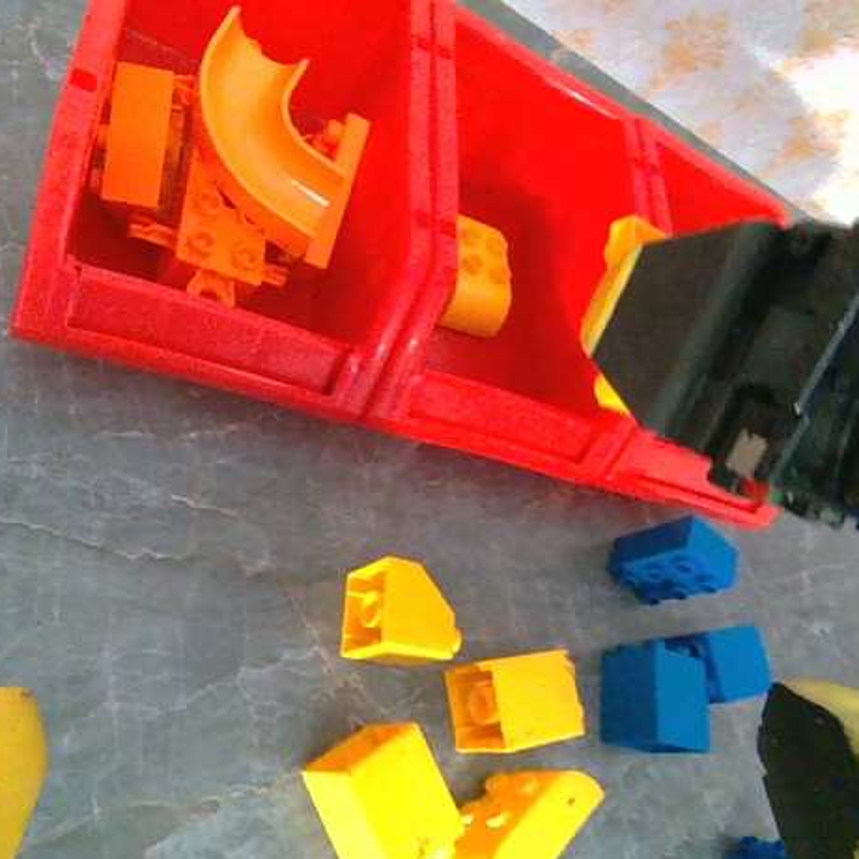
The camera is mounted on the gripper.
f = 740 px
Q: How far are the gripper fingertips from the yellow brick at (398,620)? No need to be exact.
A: 16 centimeters
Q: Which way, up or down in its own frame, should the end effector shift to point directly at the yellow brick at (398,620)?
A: down
